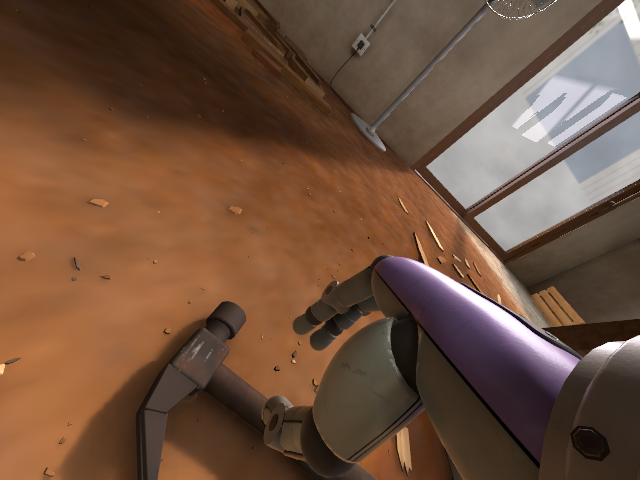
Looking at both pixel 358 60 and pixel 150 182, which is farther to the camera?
pixel 358 60

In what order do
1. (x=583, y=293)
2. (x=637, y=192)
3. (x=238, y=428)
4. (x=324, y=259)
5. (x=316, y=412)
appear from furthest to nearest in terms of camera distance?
(x=583, y=293) > (x=637, y=192) > (x=324, y=259) > (x=238, y=428) > (x=316, y=412)

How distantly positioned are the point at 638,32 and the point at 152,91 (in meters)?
4.912

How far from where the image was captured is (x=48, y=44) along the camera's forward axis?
29.5 cm

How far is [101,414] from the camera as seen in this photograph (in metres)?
0.151

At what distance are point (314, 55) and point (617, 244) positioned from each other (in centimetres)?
324.6

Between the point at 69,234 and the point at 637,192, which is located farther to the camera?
the point at 637,192

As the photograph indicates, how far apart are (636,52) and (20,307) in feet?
16.916

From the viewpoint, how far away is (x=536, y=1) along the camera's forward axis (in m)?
1.133

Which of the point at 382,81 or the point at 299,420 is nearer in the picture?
the point at 299,420

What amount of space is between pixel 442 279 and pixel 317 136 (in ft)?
2.642

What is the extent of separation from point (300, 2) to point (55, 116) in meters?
1.846

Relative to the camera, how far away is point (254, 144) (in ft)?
1.616

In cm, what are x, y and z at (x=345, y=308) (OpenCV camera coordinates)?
(1.6, 4.3, 15.7)

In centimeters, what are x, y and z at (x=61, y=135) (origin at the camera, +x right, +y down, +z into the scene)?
(-25.0, -10.1, 24.1)

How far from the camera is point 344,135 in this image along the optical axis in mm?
1115

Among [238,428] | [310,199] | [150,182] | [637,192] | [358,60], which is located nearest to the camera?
[238,428]

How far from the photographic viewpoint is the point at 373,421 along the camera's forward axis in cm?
7.3

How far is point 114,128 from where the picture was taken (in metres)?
0.287

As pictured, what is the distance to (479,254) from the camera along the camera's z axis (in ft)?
5.945

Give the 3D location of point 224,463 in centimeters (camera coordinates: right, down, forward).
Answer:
(-6.8, 15.9, 17.7)

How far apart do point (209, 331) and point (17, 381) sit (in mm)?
100

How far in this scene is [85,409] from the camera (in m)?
0.148
